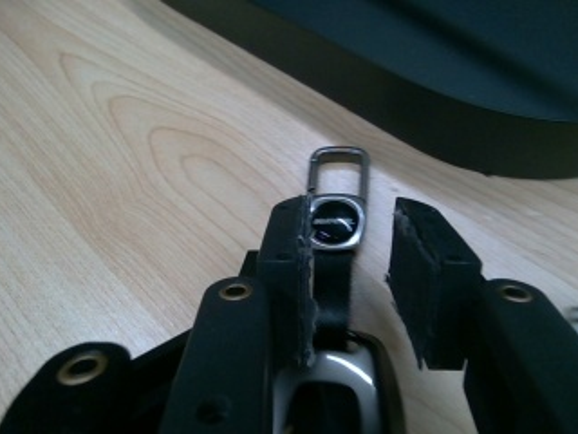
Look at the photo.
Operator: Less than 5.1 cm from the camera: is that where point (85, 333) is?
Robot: no
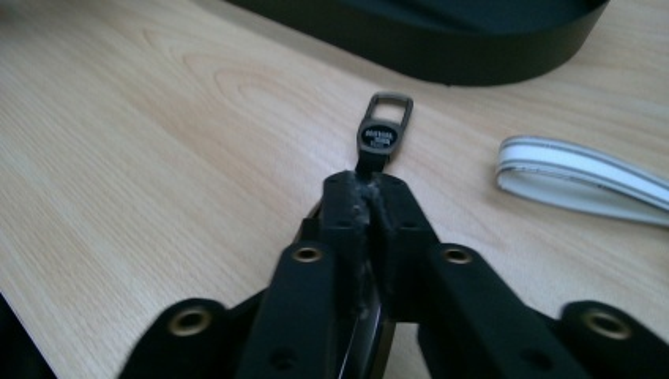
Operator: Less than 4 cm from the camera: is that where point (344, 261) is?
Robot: no
